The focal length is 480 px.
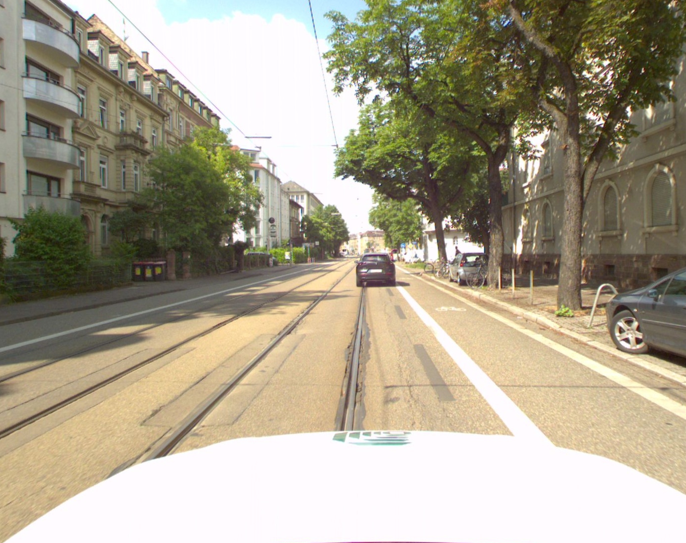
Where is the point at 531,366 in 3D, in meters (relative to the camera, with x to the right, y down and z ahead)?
(2.54, 1.25, 6.42)

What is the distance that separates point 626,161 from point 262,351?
14.3 metres

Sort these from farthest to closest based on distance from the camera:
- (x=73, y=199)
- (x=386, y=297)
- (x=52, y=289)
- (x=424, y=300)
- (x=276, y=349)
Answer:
(x=73, y=199) → (x=52, y=289) → (x=386, y=297) → (x=424, y=300) → (x=276, y=349)

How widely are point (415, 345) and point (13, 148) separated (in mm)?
24053

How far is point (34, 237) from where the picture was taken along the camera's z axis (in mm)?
17908

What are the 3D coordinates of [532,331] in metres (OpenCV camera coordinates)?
(3.76, 1.16, 9.40)

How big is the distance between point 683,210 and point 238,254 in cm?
3637

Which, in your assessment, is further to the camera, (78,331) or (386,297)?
(386,297)

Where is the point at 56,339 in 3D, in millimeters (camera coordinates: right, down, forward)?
(-5398, 1247, 9478)

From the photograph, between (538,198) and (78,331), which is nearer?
(78,331)

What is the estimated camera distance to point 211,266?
35275mm

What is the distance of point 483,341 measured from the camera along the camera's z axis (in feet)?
27.2

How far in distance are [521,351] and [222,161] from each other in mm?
29297

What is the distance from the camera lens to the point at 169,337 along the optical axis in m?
9.23

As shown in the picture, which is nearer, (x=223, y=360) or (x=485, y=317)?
(x=223, y=360)

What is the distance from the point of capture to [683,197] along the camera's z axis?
1290 cm

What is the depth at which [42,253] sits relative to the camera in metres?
17.7

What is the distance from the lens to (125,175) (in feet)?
116

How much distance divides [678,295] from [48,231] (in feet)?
63.0

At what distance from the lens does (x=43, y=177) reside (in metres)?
26.5

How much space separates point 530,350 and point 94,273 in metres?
18.9

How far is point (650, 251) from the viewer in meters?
14.6

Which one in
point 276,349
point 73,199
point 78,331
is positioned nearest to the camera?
point 276,349
